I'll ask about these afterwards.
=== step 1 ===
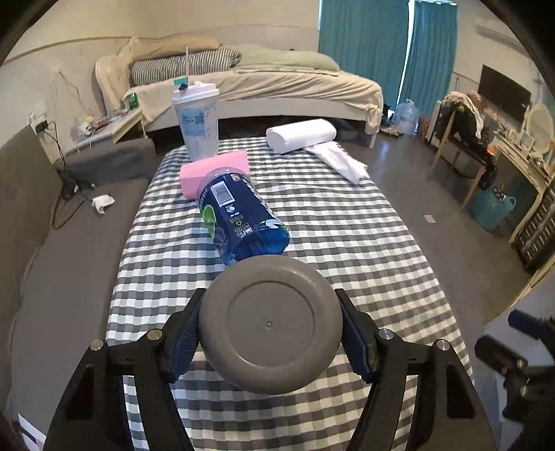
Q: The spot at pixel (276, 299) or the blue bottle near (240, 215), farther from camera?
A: The blue bottle near (240, 215), by depth.
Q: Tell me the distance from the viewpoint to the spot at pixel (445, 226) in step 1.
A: Roughly 101.8 centimeters.
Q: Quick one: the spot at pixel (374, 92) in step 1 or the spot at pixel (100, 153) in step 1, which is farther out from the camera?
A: The spot at pixel (374, 92) in step 1 sits farther back.
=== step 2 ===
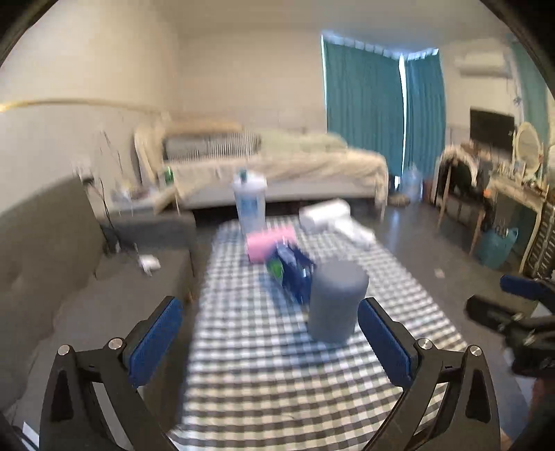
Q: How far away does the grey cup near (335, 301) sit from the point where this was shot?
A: Close to 22.5 centimeters.
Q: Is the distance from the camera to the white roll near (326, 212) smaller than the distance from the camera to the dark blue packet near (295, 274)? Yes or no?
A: No
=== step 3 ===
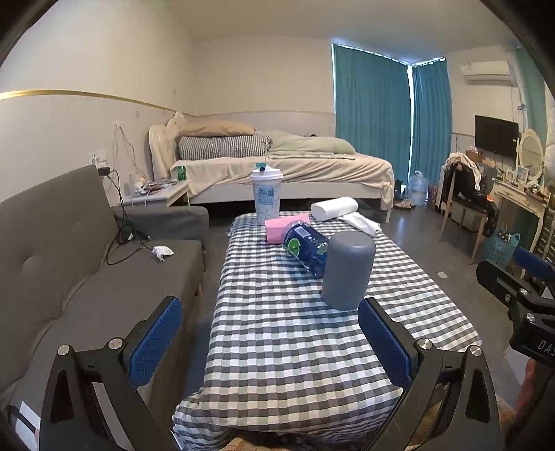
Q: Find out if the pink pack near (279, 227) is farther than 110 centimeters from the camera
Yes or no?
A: No
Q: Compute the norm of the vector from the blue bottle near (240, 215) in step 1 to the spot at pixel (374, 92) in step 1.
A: Around 175.1 centimeters.
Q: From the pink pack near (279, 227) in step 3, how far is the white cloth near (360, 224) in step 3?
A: Looks like 24.2 centimeters.
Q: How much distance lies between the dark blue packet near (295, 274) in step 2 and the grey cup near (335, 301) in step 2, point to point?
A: They're about 9.7 centimeters apart.
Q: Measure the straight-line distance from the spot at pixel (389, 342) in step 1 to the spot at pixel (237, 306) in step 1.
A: Roughly 6.5 centimeters in a straight line.
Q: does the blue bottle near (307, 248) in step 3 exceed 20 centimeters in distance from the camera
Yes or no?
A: Yes
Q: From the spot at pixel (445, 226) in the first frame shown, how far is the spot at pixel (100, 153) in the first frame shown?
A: About 188.9 centimeters.
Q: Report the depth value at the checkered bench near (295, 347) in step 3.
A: 23.8 centimeters from the camera.
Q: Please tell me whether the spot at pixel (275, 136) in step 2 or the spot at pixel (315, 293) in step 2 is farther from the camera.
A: I think the spot at pixel (275, 136) in step 2.
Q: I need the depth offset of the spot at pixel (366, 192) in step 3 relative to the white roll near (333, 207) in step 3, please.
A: 115.0 centimeters more distance.
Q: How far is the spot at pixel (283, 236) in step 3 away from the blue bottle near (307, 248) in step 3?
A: ~7.6 centimeters
